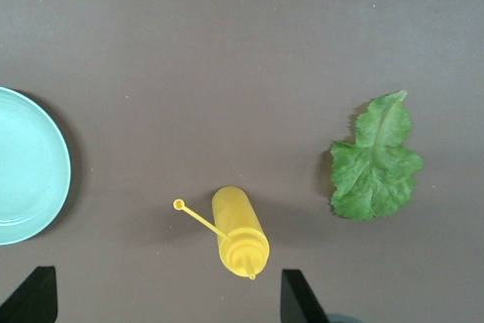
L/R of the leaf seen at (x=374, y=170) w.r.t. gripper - right
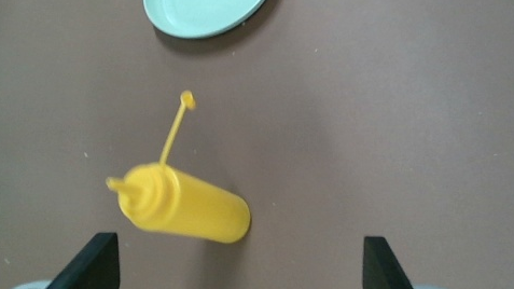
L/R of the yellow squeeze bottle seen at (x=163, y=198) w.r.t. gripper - left
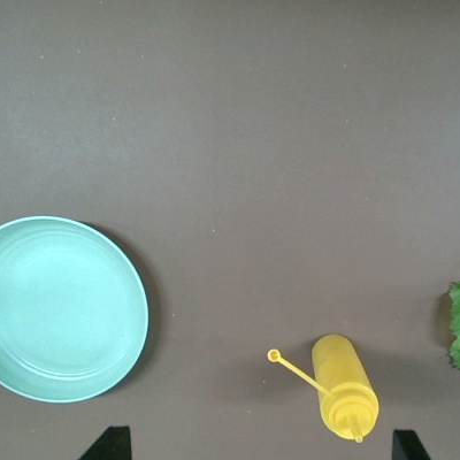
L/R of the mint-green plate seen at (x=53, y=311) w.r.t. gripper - left
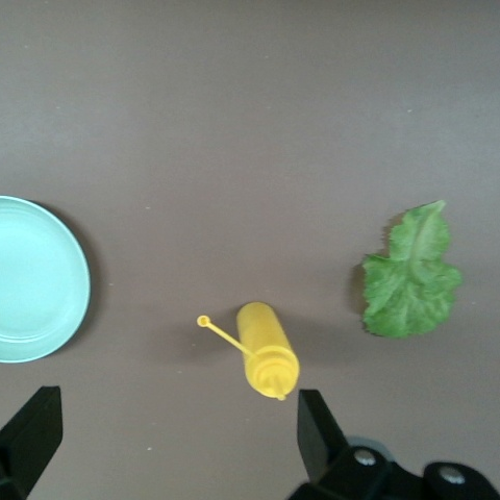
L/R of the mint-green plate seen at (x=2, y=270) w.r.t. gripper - left
